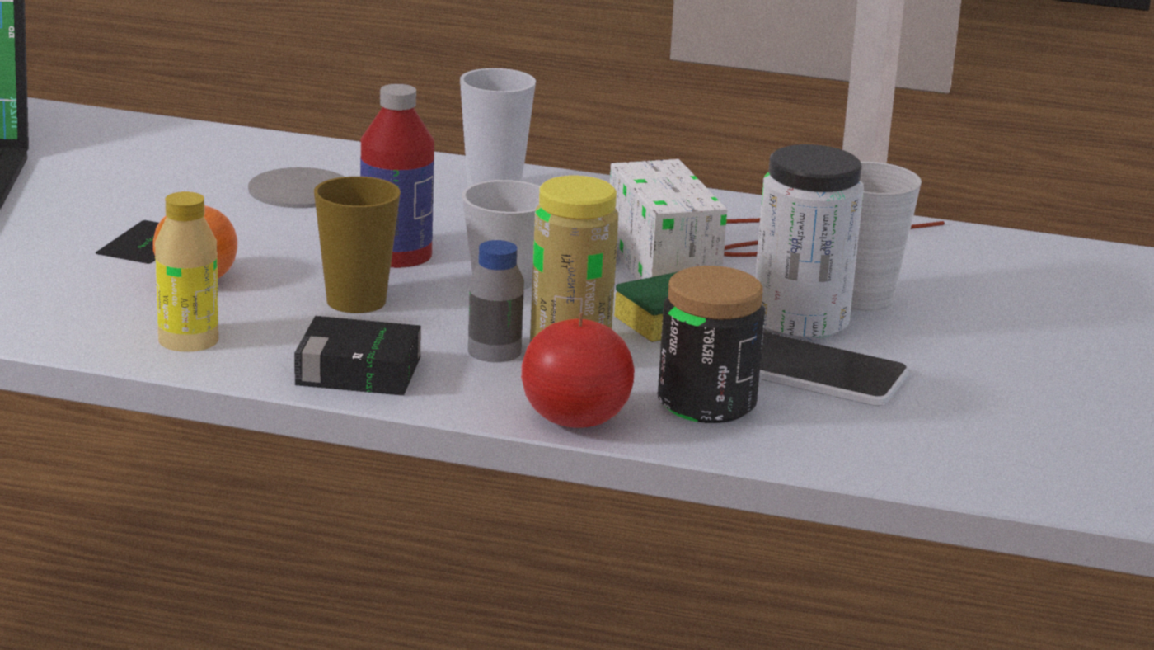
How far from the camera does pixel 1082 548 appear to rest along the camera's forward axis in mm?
1568

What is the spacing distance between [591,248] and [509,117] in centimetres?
35.6

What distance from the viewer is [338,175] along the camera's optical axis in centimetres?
211.4

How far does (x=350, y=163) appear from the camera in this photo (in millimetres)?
2155

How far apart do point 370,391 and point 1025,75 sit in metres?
3.08

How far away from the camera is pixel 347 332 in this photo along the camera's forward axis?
1.74m

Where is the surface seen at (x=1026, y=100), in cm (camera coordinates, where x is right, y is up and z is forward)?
(88.2, 44.0, 439.6)

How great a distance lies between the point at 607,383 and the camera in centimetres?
162.9

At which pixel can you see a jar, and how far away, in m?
[574, 251], 1.715 m

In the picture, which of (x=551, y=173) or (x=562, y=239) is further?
(x=551, y=173)

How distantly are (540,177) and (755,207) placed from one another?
8.24 inches

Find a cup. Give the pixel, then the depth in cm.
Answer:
[356, 240], 180.3 cm

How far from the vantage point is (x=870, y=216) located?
1.84 m

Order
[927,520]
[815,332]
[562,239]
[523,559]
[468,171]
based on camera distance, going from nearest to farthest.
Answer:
[927,520], [562,239], [815,332], [468,171], [523,559]

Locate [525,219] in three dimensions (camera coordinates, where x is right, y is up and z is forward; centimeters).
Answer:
(-4.3, 8.8, 185.7)

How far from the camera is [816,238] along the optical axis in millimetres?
1788

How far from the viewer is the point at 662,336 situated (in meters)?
1.69

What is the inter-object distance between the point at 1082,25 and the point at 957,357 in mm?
3246

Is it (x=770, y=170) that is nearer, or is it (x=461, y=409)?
(x=461, y=409)
